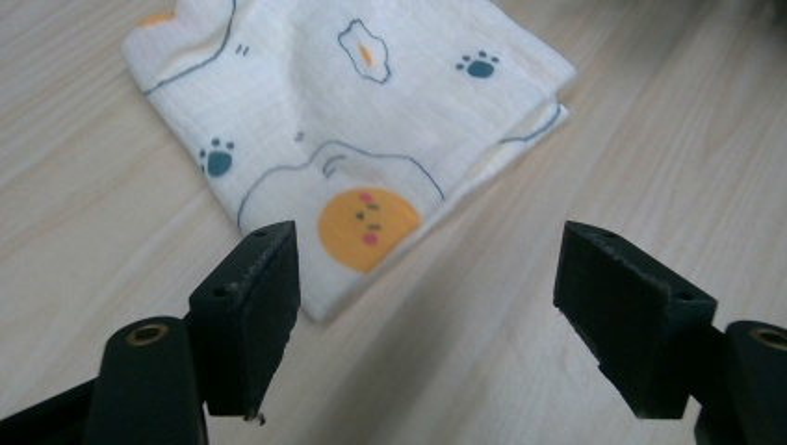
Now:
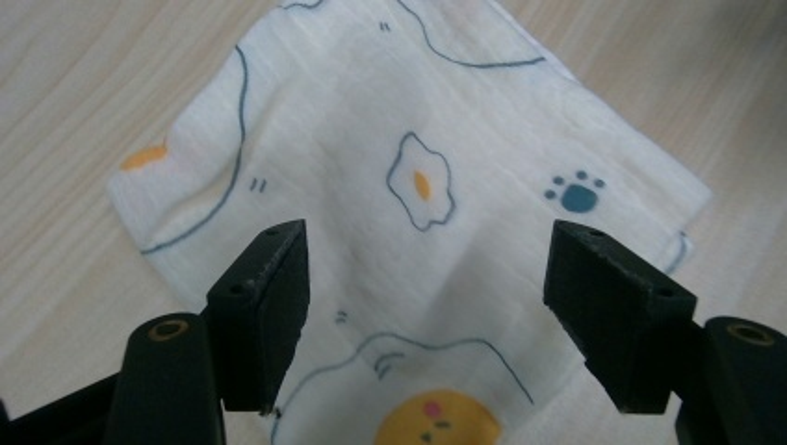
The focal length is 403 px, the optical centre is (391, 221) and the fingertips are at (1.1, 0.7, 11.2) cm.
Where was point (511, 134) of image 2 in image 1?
[432, 28]
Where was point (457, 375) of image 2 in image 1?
[387, 178]
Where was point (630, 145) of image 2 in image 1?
[516, 35]
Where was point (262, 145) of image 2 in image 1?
[248, 19]
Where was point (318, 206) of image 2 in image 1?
[286, 65]
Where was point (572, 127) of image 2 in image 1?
[475, 23]
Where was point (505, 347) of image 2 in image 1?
[424, 160]
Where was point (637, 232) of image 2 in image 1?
[522, 90]
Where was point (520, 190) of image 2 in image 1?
[438, 63]
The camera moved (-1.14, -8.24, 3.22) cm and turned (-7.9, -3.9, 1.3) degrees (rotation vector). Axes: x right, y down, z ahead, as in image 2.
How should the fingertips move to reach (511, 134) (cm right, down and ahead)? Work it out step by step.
Same point in image 1: (432, 28)
Lens distortion: small
Corrected for the turn = (432, 28) rotated by (7.9, 3.9, -1.3) degrees = (459, -49)
Disparity in y = -49 - 134 = -183 px
Pixels from centre = -49 - 221 = -270 px
Depth = (focal length * move down - pixels from centre * move ahead) / disparity = (403 * (-8.24) - (-270) * 3.22) / (-183) = (-3320.72 - (-869.4)) / (-183) = -2451.32 / (-183) = 13.4 cm
Right of the camera = (x - centre x) * depth / focal length = (511 - 391) * 13.4 / 403 = 4.0 cm
Down from the camera = (y - centre y) * depth / focal length = (134 - 221) * 13.4 / 403 = -2.9 cm
From the fingertips = (right, down, depth) - fingertips = (4.0, -2.9, 13.4) - (1.1, 0.7, 11.2) = (2.9, -3.6, 2.2) cm
Between the fingers? no
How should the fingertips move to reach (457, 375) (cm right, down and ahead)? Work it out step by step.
Same point in image 1: (387, 178)
Lens distortion: small
Corrected for the turn = (387, 178) rotated by (7.9, 3.9, -1.3) degrees = (413, 120)
Disparity in y = 120 - 375 = -255 px
Pixels from centre = 120 - 221 = -101 px
Depth = (focal length * move down - pixels from centre * move ahead) / disparity = (403 * (-8.24) - (-101) * 3.22) / (-255) = (-3320.72 - (-325.22)) / (-255) = -2995.5 / (-255) = 11.7 cm
Right of the camera = (x - centre x) * depth / focal length = (457 - 391) * 11.7 / 403 = 1.9 cm
Down from the camera = (y - centre y) * depth / focal length = (375 - 221) * 11.7 / 403 = 4.5 cm
From the fingertips = (right, down, depth) - fingertips = (1.9, 4.5, 11.7) - (1.1, 0.7, 11.2) = (0.8, 3.8, 0.5) cm
Between the fingers? no
